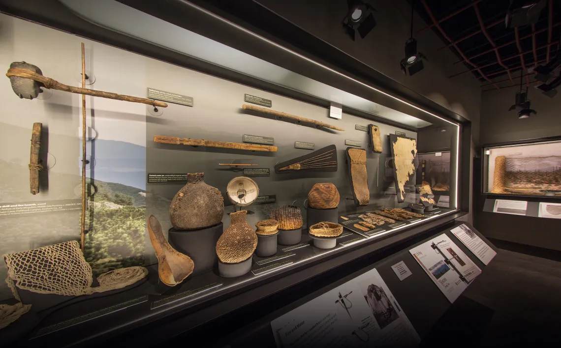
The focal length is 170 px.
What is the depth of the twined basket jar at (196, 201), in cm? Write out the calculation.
Endpoints: (196, 172), (196, 229)
Physical size: about 29.9 cm
Size in the image = 229 - 172 = 57 px
Depth = focal length * physical size / size in the image = 170 * 29.9 / 57 = 89.2 cm
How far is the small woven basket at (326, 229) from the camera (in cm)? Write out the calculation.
Endpoints: (309, 229), (343, 229)
Physical size: about 23.4 cm
Size in the image = 343 - 309 = 34 px
Depth = focal length * physical size / size in the image = 170 * 23.4 / 34 = 117.0 cm
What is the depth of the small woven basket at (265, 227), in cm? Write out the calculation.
Endpoints: (255, 225), (278, 225)
Physical size: about 14.6 cm
Size in the image = 278 - 255 = 23 px
Depth = focal length * physical size / size in the image = 170 * 14.6 / 23 = 107.9 cm
